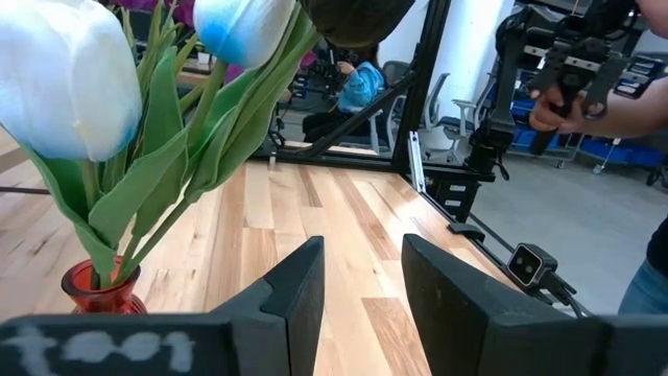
Query: Turning the picture 90 degrees anticlockwise into portrait, which half would hold the red vase, the bottom or top?
Result: bottom
Query: After the wrist spins the camera 180 degrees about its viewing axis, where does the red vase appear, left or right?
Result: right
